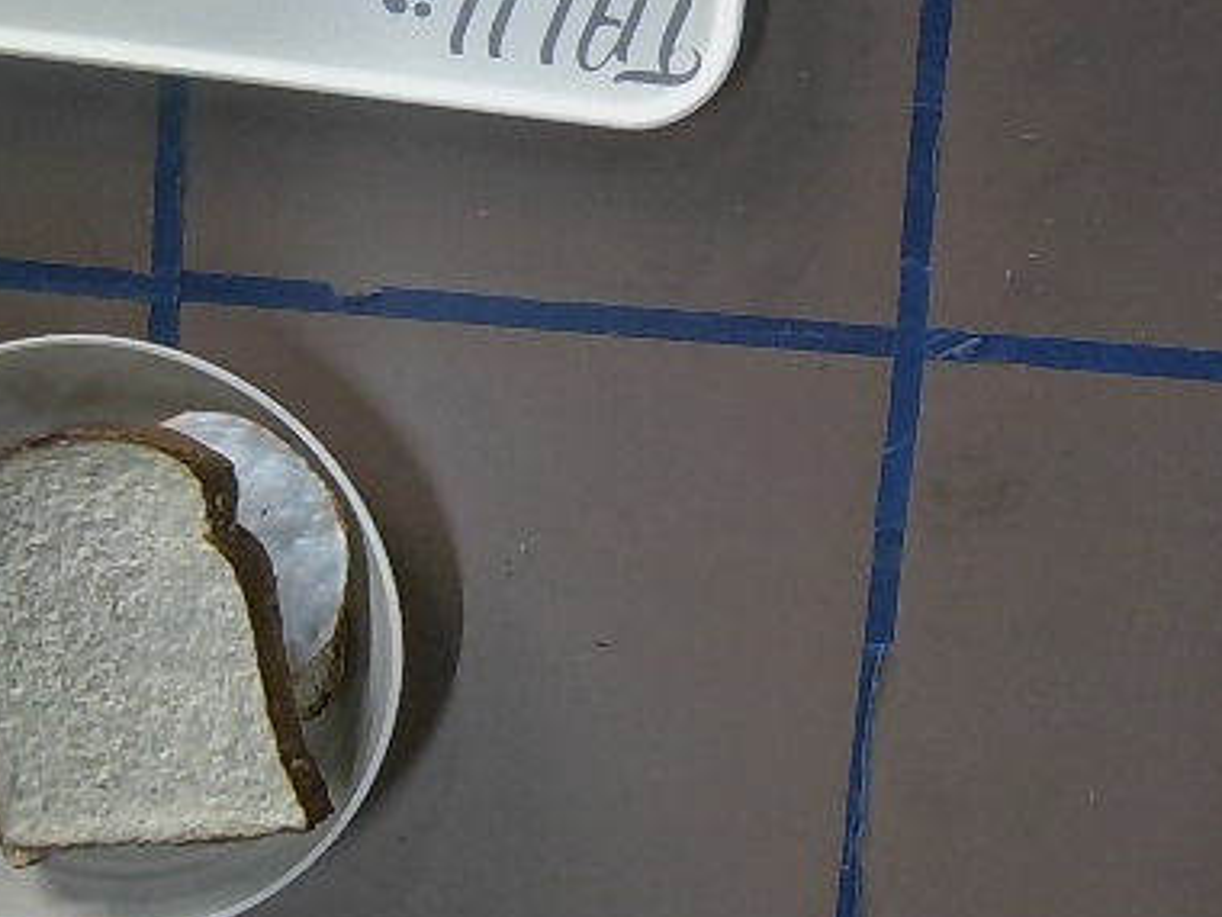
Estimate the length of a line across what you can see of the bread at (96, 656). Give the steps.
Actual size ≈ 12.9 cm
Edge pixels: (42, 437), (142, 840)
Apparent size = √((142 − 42)² + (840 − 437)²) = 415 px
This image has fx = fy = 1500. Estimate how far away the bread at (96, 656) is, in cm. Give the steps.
Depth = focal length × actual size ÷ apparent size = 1500 × 12.9 ÷ 415 = 46.6 cm
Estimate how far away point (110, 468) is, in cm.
43.8
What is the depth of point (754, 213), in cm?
47.9
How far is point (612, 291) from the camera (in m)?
0.48
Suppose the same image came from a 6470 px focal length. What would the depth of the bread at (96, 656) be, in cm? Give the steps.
Depth = focal length × actual size ÷ apparent size = 6470 × 12.9 ÷ 415 = 201.1 cm
